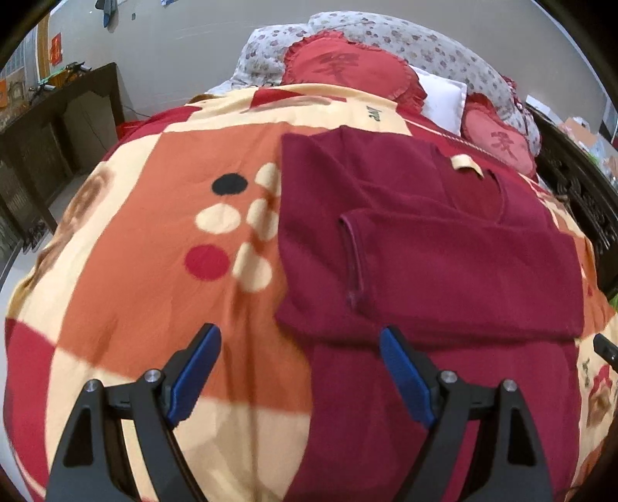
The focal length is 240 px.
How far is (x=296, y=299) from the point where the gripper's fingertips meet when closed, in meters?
0.017

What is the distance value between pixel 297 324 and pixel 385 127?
265 mm

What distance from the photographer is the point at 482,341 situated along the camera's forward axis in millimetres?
138

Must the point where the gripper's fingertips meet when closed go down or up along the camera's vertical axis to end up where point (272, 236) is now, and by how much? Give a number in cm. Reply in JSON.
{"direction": "up", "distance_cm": 5.5}

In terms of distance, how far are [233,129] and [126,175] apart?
13.9cm

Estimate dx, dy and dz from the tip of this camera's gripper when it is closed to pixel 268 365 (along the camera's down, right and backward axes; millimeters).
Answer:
(27, -18, -4)

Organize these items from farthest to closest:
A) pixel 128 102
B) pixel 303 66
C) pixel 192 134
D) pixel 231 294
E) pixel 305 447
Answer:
pixel 128 102 → pixel 303 66 → pixel 192 134 → pixel 231 294 → pixel 305 447

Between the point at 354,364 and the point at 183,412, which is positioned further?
the point at 354,364

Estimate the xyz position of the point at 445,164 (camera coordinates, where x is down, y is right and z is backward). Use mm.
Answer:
(-110, 162, -209)

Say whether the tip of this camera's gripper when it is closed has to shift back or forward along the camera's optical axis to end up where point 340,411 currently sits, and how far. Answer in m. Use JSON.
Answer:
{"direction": "back", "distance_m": 0.021}

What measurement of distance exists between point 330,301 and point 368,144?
16.2cm

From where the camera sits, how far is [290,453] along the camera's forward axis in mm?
105

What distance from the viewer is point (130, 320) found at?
0.416 feet

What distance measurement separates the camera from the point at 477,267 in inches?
6.46

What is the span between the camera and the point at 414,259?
0.163 metres

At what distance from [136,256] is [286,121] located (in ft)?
0.687

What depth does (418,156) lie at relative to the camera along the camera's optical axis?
0.659 ft

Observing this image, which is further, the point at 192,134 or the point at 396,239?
the point at 192,134

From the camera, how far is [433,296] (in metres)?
0.147

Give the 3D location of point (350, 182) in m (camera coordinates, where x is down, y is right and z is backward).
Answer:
(-0.063, 0.041, -0.175)

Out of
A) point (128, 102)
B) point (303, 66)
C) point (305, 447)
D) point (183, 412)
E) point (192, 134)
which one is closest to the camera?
point (183, 412)

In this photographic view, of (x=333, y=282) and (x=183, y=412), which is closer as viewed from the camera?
(x=183, y=412)

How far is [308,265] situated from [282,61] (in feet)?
2.646

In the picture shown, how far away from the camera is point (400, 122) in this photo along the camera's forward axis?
282 mm

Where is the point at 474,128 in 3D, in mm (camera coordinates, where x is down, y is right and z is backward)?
(-479, 620, -554)

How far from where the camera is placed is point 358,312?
5.16 inches

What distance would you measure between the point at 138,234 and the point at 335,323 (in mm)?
166
